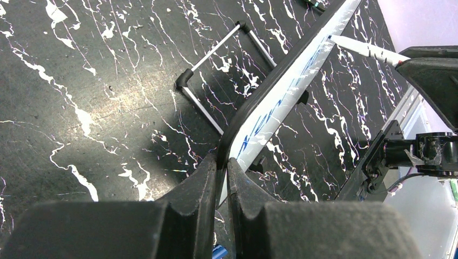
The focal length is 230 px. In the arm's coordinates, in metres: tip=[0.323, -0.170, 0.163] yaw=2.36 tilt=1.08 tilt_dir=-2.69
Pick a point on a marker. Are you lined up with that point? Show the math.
Marker: at (366, 49)
Where the gripper would land if it went straight down: (155, 157)
Gap right in the image: about 0.130 m
Gap up in the image: about 0.095 m
Image right, in the arm's axes = (cos(yaw), sin(yaw)) = (cos(2.36), sin(2.36)) = (-0.710, 0.704)
Image up, in the arm's axes = (-sin(yaw), cos(yaw)) = (-0.704, -0.710)
Move = gap right * image right + gap up * image up = 0.130 * (-0.710, 0.704) + 0.095 * (-0.704, -0.710) = (-0.159, 0.024) m
Goal = tip + move = (0.323, -0.170) + (-0.159, 0.024) = (0.164, -0.146) m
Distance to move = sqrt((-0.159)^2 + 0.024^2) = 0.161 m
Lined up (within 0.02 m)? 0.161 >= 0.02, so no
